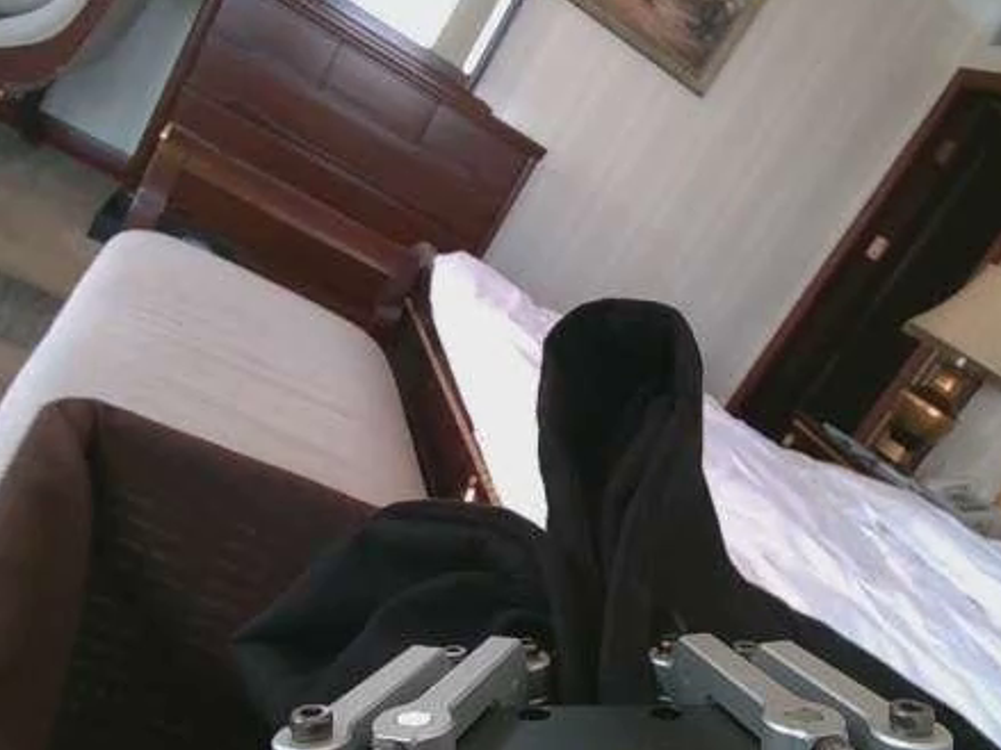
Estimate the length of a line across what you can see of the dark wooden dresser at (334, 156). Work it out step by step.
True span ≈ 111.9 cm
Edges: (170, 84), (495, 227)
Span in pixels = √((495 - 170)² + (227 - 84)²) = 355 px
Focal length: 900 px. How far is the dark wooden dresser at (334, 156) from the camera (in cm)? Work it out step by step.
Distance from the camera = focal length × true span / span in pixels = 900 × 111.9 / 355 = 283.7 cm
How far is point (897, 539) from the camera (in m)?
1.83
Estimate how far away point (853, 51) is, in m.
3.74
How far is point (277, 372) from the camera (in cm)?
118.8
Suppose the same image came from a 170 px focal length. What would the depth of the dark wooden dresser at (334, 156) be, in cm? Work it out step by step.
Distance from the camera = focal length × true span / span in pixels = 170 × 111.9 / 355 = 53.6 cm
